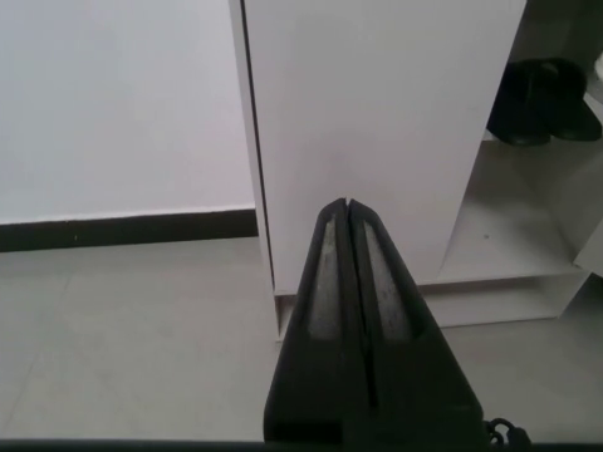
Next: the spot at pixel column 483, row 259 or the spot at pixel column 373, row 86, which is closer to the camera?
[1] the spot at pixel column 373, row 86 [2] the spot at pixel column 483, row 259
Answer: [1]
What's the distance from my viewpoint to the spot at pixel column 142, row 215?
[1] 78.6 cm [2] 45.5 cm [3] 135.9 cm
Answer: [1]
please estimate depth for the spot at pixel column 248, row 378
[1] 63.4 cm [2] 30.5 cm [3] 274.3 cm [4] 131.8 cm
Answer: [1]
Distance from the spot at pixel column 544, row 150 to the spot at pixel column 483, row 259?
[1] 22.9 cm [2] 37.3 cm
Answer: [1]
